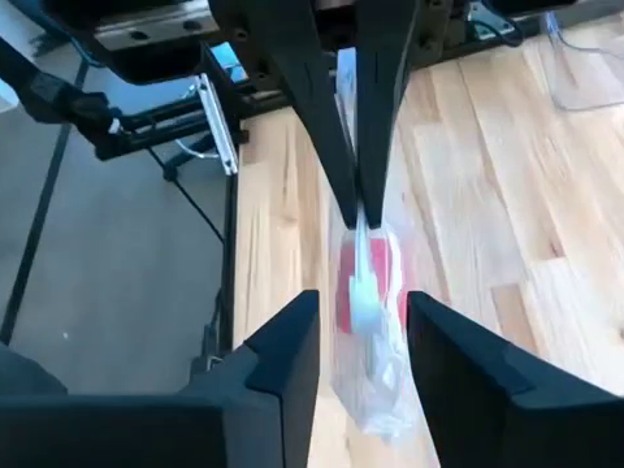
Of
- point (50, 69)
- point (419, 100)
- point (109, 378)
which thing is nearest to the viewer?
point (419, 100)

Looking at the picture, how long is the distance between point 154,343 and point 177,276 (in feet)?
0.833

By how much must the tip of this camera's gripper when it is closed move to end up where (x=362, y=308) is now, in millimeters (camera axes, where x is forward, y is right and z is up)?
(15, 0, -3)

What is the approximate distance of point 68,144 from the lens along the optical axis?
2.234 m

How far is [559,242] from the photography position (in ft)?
1.510

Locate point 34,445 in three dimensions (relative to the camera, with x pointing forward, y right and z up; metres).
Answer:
(0.037, -0.024, -0.018)

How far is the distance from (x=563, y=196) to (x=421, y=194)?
0.165 m

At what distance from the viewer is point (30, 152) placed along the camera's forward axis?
91.41 inches

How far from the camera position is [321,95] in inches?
4.95

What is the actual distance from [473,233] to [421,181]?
10.1cm

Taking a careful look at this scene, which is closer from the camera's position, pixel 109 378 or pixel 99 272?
pixel 109 378

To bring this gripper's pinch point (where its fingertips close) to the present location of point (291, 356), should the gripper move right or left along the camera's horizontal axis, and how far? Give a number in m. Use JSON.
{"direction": "left", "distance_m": 0.018}

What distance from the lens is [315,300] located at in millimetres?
97

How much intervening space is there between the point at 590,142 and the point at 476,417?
1.822 ft

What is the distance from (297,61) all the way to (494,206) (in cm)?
44.2

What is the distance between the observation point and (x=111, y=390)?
1459mm

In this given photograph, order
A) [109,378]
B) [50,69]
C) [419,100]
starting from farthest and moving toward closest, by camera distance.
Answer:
[50,69], [109,378], [419,100]

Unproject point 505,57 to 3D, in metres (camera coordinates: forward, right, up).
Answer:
(0.599, 0.280, 0.256)

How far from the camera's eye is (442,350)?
3.11 inches

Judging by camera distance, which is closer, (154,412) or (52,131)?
(154,412)

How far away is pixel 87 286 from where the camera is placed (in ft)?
5.648

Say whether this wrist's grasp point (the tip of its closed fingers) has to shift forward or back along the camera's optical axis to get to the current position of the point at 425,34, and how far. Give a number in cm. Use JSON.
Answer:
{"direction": "forward", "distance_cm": 3.4}

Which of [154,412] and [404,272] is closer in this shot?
[154,412]

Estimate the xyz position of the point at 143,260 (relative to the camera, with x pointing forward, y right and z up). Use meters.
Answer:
(1.682, -0.663, -0.105)

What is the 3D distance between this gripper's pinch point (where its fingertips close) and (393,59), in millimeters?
72

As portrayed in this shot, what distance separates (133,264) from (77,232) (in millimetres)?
410

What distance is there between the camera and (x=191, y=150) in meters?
1.701
